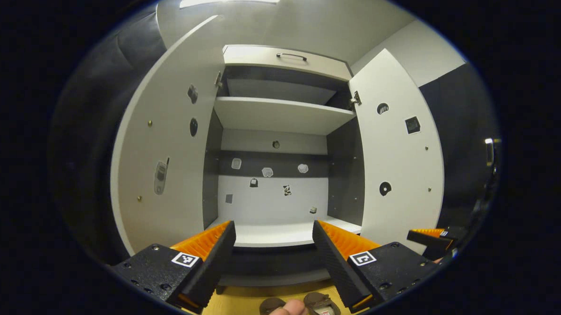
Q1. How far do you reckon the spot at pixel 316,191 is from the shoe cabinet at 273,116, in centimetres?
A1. About 40.2 cm.

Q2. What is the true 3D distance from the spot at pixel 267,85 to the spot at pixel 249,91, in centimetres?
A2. About 9.6 cm.

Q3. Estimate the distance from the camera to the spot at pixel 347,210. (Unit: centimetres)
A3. About 49.3 cm.

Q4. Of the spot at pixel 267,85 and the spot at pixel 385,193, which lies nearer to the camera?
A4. The spot at pixel 385,193.

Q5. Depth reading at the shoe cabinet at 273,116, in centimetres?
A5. About 52.3 cm.

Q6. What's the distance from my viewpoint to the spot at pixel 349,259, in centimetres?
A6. About 6.7 cm.

